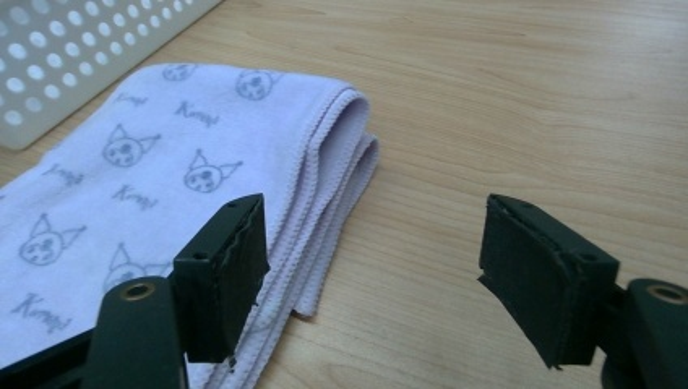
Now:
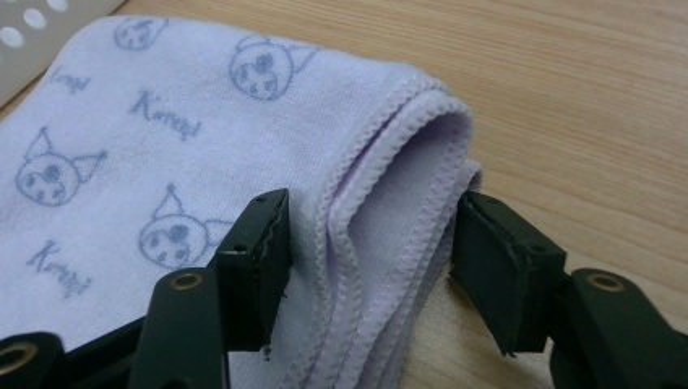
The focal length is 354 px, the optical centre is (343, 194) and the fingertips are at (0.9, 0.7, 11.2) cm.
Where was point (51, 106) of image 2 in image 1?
[122, 113]
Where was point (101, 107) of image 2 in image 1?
[156, 112]
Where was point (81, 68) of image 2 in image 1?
[141, 92]
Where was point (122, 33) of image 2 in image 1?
[168, 72]
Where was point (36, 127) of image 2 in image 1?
[113, 124]
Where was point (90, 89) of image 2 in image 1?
[148, 103]
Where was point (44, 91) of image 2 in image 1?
[116, 105]
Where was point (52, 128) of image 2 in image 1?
[125, 125]
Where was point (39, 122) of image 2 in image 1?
[115, 122]
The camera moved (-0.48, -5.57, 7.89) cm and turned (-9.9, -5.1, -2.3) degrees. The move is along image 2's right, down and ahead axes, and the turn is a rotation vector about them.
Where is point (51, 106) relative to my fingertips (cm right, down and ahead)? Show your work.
Match in image 1: (122, 113)
Lens distortion: small
With the camera's turn undone = (122, 113) rotated by (9.9, 5.1, 2.3) degrees = (157, 43)
Disparity in x = 157 - 51 = 106 px
Pixels from centre = 157 - 343 = -186 px
Depth = (focal length · move right - pixels from centre · move ahead) / disparity = (354 · (-0.48) - (-186) · 7.89) / 106 = (-169.92 - (-1467.54)) / 106 = 1297.62 / 106 = 12.2 cm
Right of the camera ≈ -10.2 cm
Down from the camera ≈ -3.1 cm
Offset = (right, down, depth) - fingertips = (-10.2, -3.1, 12.2) - (0.9, 0.7, 11.2) = (-11.1, -3.8, 1.0) cm
Between the fingers? no
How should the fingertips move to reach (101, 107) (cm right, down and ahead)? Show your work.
Match in image 1: (156, 112)
Lens distortion: small
With the camera's turn undone = (156, 112) rotated by (9.9, 5.1, 2.3) degrees = (190, 42)
Disparity in x = 190 - 101 = 89 px
Pixels from centre = 190 - 343 = -153 px
Depth = (focal length · move right - pixels from centre · move ahead) / disparity = (354 · (-0.48) - (-153) · 7.89) / 89 = (-169.92 - (-1207.17)) / 89 = 1037.25 / 89 = 11.7 cm
Right of the camera = (x - centre x) · depth / focal length = (101 - 343) · 11.7 / 354 = -8.0 cm
Down from the camera = (y - centre y) · depth / focal length = (107 - 194) · 11.7 / 354 = -2.9 cm
Offset = (right, down, depth) - fingertips = (-8.0, -2.9, 11.7) - (0.9, 0.7, 11.2) = (-8.9, -3.6, 0.5) cm
Between the fingers? no
